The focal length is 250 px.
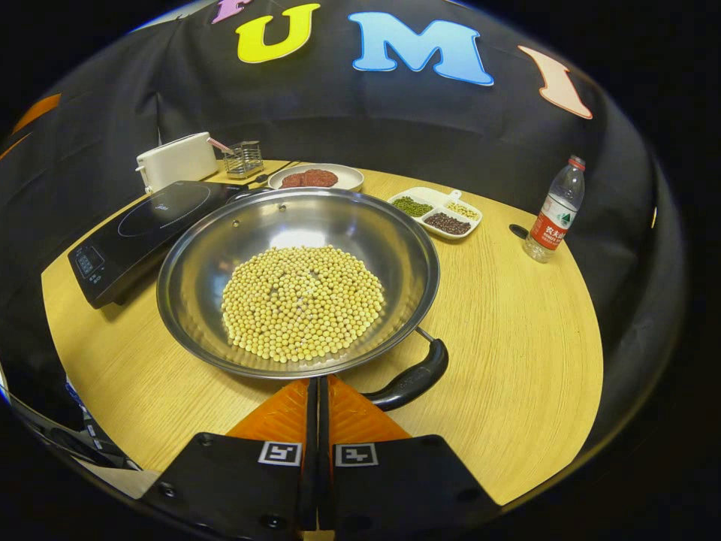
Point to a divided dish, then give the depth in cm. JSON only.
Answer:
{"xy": [438, 212], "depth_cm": 42.9}

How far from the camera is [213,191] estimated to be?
366 mm

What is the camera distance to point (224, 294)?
230 millimetres

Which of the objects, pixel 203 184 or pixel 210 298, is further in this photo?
pixel 203 184

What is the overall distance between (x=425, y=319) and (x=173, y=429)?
283 mm

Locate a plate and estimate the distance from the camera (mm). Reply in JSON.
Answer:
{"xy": [314, 177], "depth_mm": 483}

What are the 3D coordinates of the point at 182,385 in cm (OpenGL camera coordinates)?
(-16.3, -12.4, -15.5)

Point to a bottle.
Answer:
(554, 210)

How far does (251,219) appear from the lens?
0.278m

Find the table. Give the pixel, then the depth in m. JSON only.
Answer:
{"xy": [517, 324], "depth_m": 0.249}

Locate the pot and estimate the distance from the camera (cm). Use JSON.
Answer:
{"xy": [297, 279], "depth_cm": 25.8}

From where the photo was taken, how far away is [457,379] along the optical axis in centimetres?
19.5

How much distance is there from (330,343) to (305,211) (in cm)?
19.2

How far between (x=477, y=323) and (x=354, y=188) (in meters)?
0.363

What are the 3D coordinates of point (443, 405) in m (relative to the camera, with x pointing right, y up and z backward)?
(0.078, -0.132, -0.174)

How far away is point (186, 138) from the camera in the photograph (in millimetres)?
439

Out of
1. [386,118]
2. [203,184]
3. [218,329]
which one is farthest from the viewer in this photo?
[386,118]

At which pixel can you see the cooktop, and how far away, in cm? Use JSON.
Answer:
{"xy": [141, 225], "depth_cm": 27.5}

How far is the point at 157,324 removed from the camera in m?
0.200

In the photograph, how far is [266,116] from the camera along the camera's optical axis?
0.583m

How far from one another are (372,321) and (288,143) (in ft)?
2.313

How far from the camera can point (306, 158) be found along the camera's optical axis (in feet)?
2.207

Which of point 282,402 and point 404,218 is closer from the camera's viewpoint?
point 282,402
